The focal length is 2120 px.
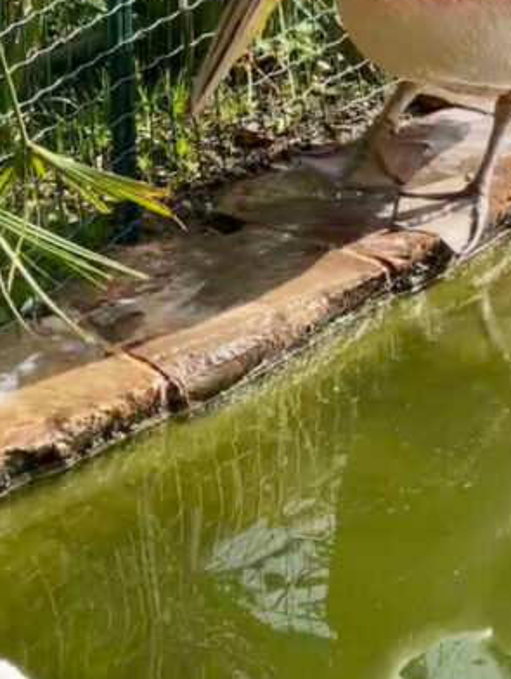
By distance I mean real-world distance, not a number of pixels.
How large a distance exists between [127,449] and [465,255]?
0.98 metres

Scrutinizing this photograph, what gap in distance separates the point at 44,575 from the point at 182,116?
1.44 meters

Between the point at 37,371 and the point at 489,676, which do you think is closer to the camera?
the point at 489,676

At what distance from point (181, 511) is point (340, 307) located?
69cm

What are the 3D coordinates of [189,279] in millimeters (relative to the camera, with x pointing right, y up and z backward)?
(-125, 113, -4024)

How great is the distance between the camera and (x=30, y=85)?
13.1ft

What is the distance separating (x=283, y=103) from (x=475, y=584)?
171cm

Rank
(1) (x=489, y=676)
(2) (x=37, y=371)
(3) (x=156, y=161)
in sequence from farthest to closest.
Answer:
(3) (x=156, y=161)
(2) (x=37, y=371)
(1) (x=489, y=676)

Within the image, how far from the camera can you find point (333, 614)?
10.5 feet

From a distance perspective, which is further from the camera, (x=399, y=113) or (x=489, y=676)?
(x=399, y=113)

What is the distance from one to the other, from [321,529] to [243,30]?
1090mm

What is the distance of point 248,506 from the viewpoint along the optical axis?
139 inches

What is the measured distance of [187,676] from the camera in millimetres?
3060

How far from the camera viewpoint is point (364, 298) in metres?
4.07

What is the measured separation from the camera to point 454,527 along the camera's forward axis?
344cm

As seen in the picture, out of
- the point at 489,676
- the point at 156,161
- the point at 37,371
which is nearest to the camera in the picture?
the point at 489,676

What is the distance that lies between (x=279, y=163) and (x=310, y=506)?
1.21 m

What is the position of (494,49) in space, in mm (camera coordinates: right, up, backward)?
(466, 565, -4145)

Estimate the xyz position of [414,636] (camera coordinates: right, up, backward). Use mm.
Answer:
(239, -446, -3159)

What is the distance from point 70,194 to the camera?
4131 mm

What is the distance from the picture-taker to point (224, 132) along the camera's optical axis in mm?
4554

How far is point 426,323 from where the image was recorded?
408 cm

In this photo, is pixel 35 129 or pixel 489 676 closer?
pixel 489 676
